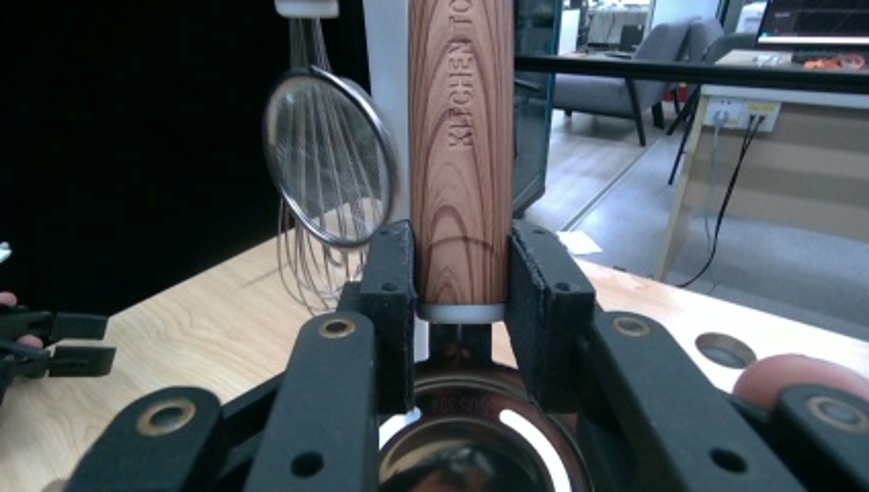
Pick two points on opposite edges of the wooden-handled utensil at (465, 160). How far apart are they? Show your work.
True span ~ 2.2 cm
Endpoints: (410, 160), (511, 160)
Span in the image = 511 - 410 = 101 px
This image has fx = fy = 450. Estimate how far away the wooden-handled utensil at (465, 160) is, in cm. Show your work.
Distance = focal length * true span / span in the image = 450 * 2.2 / 101 = 9.8 cm
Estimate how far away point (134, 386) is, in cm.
39.5
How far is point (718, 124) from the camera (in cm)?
127.7
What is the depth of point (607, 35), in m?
4.40
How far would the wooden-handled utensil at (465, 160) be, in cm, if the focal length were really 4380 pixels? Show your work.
Distance = focal length * true span / span in the image = 4380 * 2.2 / 101 = 95.4 cm
